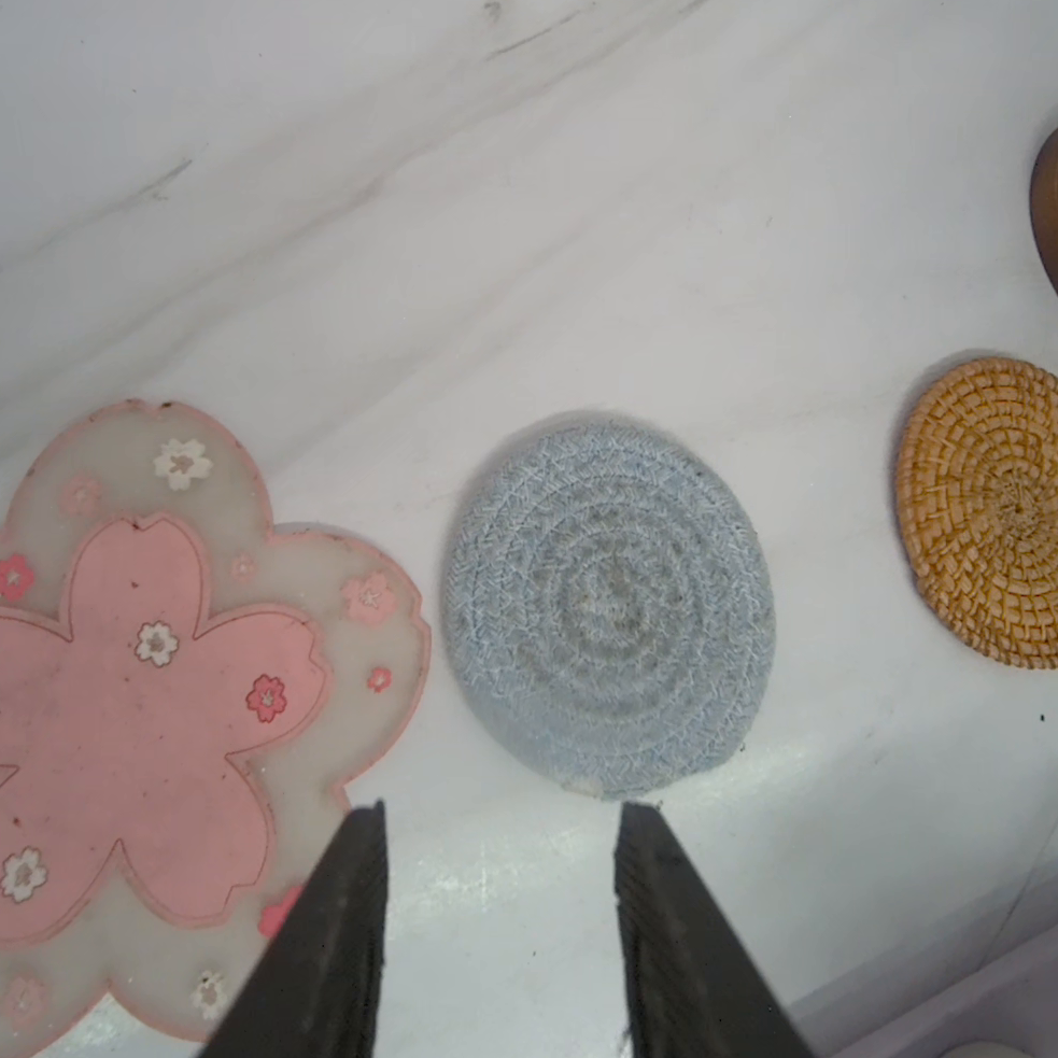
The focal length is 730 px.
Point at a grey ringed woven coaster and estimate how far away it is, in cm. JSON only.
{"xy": [605, 576], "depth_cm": 22.2}
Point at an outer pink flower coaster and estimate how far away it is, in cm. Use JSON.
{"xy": [88, 702], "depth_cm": 18.6}
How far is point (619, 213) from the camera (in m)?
0.252
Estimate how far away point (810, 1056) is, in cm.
5.8
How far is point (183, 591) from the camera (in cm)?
19.6
